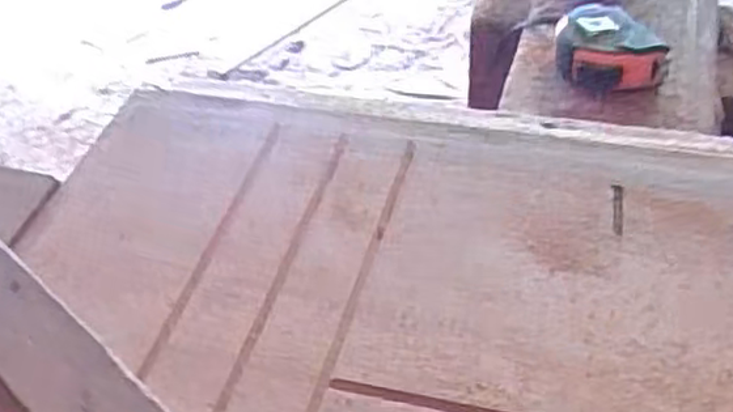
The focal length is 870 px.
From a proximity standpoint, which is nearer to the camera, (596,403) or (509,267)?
(596,403)

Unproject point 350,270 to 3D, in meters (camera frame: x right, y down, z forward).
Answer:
(-0.009, 0.037, 0.506)

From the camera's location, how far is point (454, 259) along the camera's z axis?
1.649 feet

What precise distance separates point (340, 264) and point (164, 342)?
109mm

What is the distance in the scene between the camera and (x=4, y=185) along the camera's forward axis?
572 millimetres

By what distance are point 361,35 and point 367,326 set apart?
56.83 inches

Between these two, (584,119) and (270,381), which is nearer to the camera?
(270,381)

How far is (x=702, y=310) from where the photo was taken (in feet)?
1.51

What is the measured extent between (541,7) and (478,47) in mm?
81

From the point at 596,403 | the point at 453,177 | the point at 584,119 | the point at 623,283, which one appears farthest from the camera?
the point at 584,119

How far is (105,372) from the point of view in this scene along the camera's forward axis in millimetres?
446

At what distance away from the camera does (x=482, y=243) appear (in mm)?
508

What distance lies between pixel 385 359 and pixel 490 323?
6.1 cm

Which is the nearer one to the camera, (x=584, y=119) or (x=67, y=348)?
(x=67, y=348)

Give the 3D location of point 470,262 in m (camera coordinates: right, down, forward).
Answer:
(0.060, 0.033, 0.499)

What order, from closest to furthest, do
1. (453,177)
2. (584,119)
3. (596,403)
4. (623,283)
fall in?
(596,403), (623,283), (453,177), (584,119)

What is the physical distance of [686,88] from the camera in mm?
640

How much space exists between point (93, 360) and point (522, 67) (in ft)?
1.25

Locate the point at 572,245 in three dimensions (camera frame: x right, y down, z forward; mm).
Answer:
(119, 23, 498)

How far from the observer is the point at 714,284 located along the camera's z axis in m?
0.47

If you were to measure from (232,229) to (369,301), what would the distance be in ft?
0.35

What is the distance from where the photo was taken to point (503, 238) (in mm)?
508

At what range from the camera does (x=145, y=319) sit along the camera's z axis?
1.600ft
